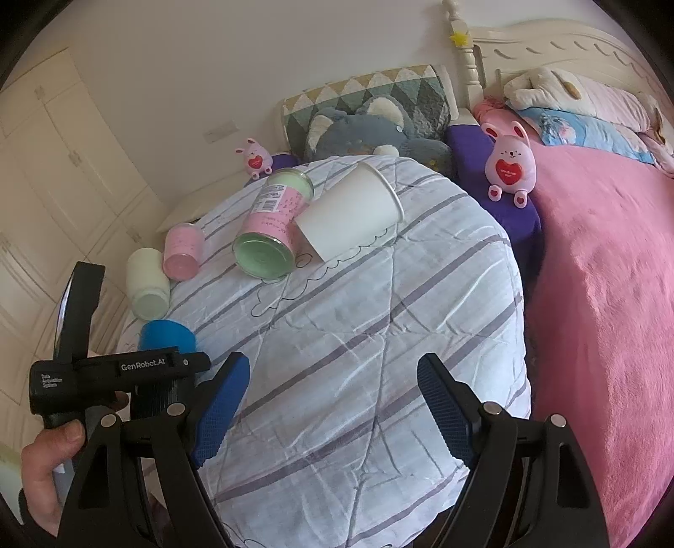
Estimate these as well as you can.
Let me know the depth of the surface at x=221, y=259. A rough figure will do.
35 cm
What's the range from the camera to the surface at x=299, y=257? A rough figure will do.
27 cm
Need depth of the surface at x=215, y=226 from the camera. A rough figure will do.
42 cm
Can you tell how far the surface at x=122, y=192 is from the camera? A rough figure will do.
140 cm
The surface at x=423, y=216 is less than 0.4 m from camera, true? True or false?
True
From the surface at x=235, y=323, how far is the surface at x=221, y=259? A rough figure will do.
13 cm
